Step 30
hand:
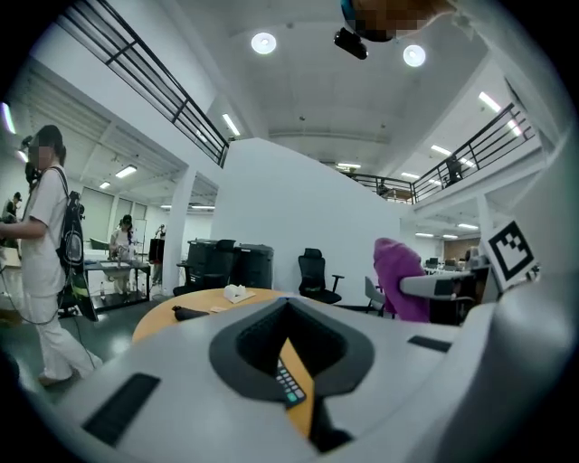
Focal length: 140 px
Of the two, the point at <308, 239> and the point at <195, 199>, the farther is the point at <195, 199>.
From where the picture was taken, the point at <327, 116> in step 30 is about 4.16 metres away.
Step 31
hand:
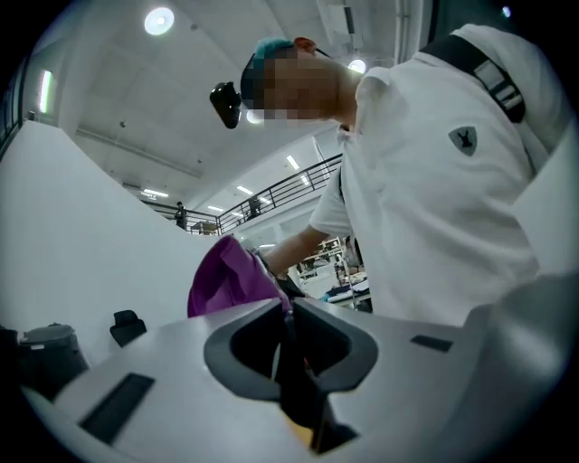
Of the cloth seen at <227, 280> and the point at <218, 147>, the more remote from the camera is the point at <218, 147>.
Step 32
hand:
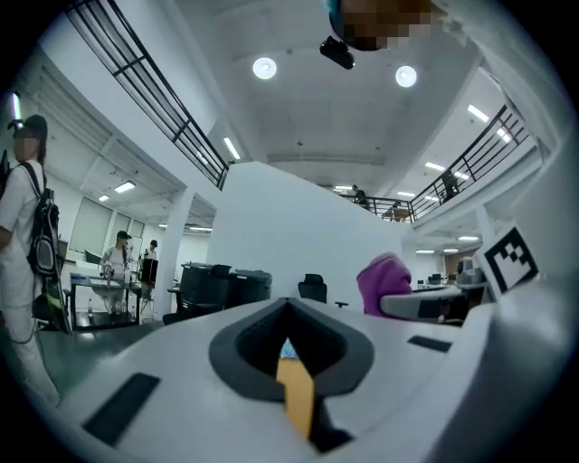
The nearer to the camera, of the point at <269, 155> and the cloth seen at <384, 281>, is the cloth seen at <384, 281>.
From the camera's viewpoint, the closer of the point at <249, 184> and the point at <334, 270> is the point at <334, 270>.
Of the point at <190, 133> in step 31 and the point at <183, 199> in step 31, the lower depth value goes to the point at <190, 133> in step 31.
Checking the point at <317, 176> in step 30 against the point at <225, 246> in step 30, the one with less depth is the point at <225, 246> in step 30.
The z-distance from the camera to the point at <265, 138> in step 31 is 4.20 metres.
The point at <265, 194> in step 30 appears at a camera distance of 2.69 metres.
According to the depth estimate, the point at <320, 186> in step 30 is 2.61 metres from the camera.
